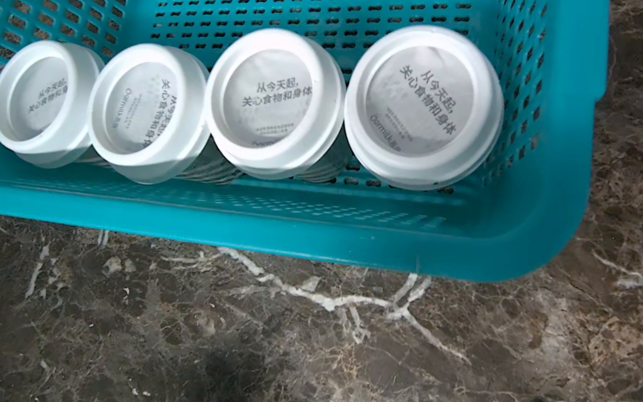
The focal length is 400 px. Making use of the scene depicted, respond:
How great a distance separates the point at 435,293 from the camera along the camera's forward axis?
23.2cm

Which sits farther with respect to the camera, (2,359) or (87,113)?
(2,359)

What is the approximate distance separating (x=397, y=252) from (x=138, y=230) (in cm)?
11.3

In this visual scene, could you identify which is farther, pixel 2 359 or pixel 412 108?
pixel 2 359

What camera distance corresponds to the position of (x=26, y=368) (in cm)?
32.6

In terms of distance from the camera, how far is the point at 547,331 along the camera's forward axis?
20.7cm

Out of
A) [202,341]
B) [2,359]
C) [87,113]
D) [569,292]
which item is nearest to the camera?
[569,292]

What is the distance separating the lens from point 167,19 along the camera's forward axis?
1.118 ft

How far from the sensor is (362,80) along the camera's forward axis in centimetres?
18.6

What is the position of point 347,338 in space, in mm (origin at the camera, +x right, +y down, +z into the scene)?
(17, 79, 246)

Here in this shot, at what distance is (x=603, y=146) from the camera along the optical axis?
21.2 centimetres

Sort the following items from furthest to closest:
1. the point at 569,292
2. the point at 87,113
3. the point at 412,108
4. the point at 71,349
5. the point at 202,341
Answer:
the point at 71,349 → the point at 202,341 → the point at 87,113 → the point at 569,292 → the point at 412,108

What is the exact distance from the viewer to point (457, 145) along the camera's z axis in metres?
0.165

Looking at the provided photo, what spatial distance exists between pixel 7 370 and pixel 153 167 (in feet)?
0.741

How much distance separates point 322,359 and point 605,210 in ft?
0.607

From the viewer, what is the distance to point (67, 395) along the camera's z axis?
0.309 meters

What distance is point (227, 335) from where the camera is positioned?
27.4cm

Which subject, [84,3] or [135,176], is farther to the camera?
[84,3]

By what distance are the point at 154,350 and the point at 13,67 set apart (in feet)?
0.614

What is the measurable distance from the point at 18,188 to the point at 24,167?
0.258 ft

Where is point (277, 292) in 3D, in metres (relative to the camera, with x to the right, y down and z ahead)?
(-0.026, 0.055, 0.267)

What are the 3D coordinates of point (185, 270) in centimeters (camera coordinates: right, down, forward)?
(-9.2, 4.5, 29.5)
